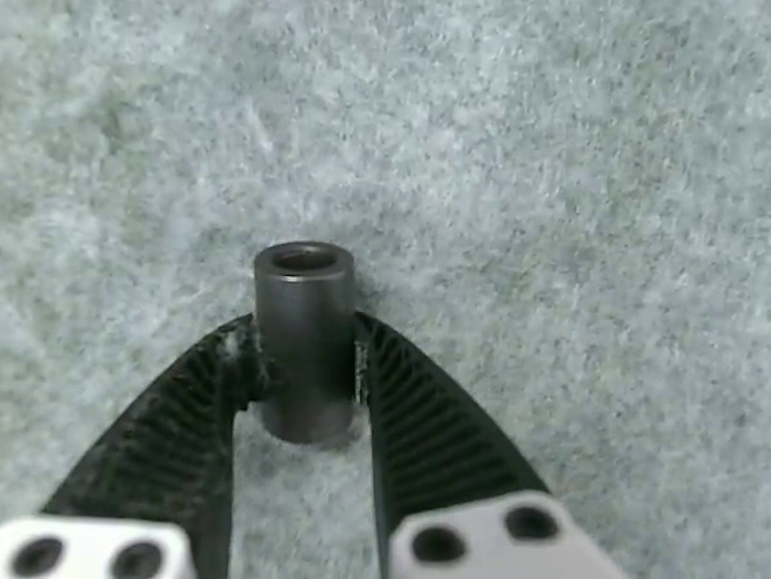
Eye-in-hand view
- the upright dark sleeve at x=304, y=340 depth from viewpoint (centimetres): 10.9
- width of the upright dark sleeve at x=304, y=340 in scene (centimetres): 1.7
- length of the upright dark sleeve at x=304, y=340 (centimetres): 3.9
